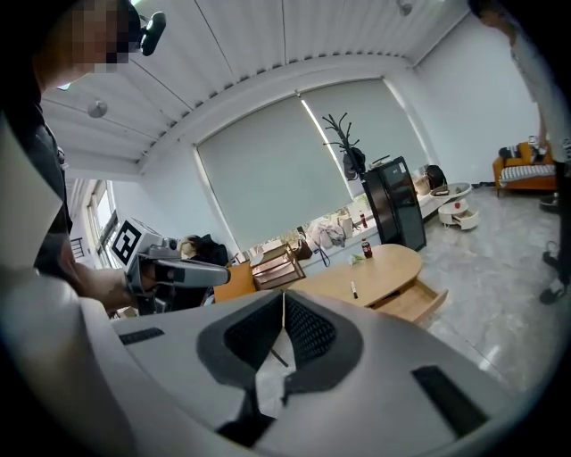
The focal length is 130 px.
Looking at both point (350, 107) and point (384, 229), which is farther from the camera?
point (350, 107)

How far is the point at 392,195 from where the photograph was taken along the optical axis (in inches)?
43.95

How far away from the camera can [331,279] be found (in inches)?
35.86

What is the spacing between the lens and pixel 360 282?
736 millimetres

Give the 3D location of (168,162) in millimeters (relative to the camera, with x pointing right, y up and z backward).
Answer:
(-1783, 969, -1542)

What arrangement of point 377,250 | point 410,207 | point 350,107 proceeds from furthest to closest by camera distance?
point 350,107 → point 410,207 → point 377,250

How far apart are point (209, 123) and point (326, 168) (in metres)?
1.804

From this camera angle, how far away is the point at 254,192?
5.786 feet

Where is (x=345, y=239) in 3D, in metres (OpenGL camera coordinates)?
(0.741, -0.160, -1.590)

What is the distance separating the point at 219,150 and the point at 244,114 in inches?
25.08

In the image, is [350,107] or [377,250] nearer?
[377,250]

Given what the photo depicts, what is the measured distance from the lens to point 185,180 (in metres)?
1.573

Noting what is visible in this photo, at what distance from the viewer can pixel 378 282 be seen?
0.654m

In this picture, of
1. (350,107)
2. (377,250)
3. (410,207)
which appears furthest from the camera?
(350,107)

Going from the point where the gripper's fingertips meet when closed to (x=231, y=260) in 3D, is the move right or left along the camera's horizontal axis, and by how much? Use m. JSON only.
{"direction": "left", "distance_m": 0.588}

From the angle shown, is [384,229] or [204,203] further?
[204,203]

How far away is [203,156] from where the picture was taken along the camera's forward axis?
1724 mm

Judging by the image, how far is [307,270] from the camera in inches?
65.83

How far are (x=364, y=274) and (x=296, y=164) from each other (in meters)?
1.494

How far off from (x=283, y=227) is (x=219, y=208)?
95.4cm

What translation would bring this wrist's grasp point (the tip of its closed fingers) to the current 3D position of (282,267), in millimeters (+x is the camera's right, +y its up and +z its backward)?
(-36, -432, -1467)

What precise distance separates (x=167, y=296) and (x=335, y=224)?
1735 mm

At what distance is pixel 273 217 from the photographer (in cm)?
180.2

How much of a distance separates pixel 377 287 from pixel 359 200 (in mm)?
1533

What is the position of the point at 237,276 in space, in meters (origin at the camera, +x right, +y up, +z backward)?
(-0.395, -0.405, -1.033)

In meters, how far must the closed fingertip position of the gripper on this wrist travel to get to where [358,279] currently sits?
0.861

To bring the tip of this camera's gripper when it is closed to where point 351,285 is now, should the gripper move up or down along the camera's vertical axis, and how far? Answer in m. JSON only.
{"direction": "down", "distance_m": 0.307}
